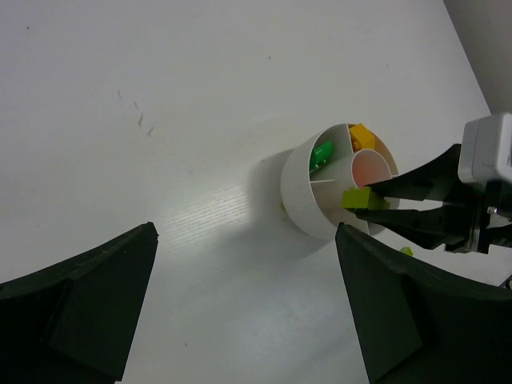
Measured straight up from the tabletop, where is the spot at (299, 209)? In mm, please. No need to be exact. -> Approximately 54 millimetres
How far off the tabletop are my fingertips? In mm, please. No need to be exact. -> Approximately 252 millimetres
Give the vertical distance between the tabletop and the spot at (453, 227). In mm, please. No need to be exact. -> Approximately 239 millimetres
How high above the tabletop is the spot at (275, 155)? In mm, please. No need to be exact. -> Approximately 0 millimetres
